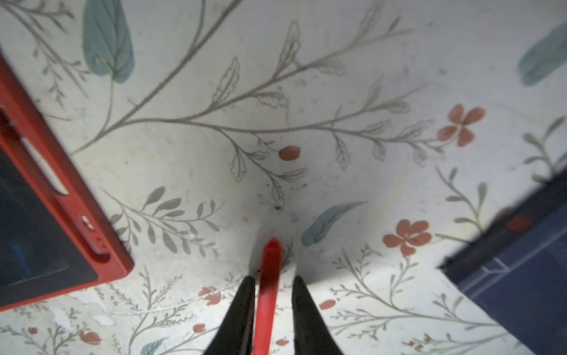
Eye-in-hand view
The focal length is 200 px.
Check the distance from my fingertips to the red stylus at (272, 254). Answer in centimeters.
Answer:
The fingertips are 1.9 centimeters from the red stylus at (272, 254).
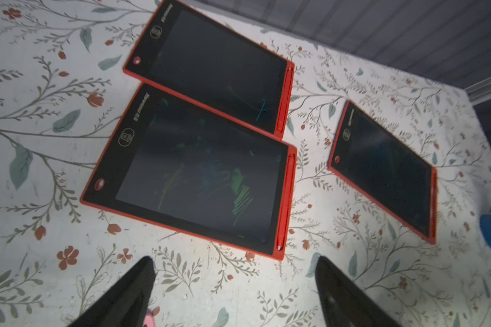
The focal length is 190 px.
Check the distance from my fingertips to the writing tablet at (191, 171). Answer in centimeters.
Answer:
The fingertips are 13.6 centimeters from the writing tablet at (191, 171).
